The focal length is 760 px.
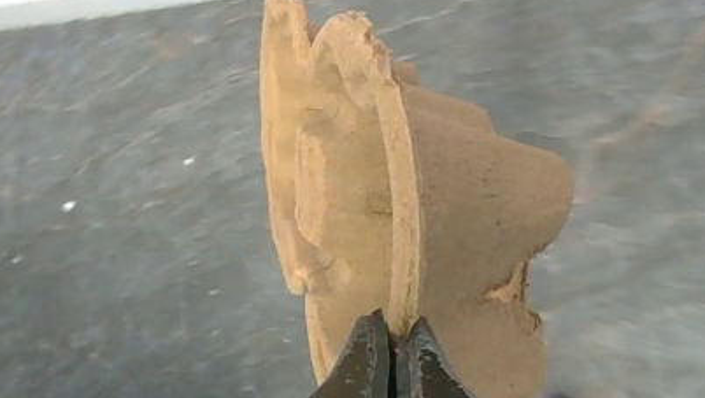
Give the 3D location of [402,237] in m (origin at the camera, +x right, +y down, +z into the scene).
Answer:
(0.009, 0.007, 0.130)

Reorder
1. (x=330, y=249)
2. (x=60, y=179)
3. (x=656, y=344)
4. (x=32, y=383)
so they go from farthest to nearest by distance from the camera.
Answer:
(x=60, y=179)
(x=32, y=383)
(x=656, y=344)
(x=330, y=249)

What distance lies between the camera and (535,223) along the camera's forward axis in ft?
0.569

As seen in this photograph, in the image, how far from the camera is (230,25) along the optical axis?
1.865 ft

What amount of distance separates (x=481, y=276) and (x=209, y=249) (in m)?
0.384

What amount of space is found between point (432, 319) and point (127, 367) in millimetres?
420

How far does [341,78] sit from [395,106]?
0.044 m

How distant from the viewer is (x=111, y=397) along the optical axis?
1.694 feet

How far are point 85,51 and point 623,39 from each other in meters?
0.395

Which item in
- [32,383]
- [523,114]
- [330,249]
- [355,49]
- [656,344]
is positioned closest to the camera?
[355,49]

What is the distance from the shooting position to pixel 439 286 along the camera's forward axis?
0.470 ft

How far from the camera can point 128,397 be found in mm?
513

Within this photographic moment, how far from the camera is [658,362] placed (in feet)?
1.387

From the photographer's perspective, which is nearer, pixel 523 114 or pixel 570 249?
pixel 570 249

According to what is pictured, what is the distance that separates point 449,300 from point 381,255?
3.6 centimetres

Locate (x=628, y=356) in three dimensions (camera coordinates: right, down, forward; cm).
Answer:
(16.2, 9.2, 42.8)

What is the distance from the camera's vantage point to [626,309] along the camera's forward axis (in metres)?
0.436

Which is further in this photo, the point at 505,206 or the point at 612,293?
the point at 612,293

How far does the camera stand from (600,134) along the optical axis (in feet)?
1.537

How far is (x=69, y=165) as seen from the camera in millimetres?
576

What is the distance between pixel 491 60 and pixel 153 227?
26.0 cm

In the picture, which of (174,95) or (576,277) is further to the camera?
(174,95)

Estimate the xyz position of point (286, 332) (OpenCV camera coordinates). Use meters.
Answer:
(-0.042, 0.087, 0.493)
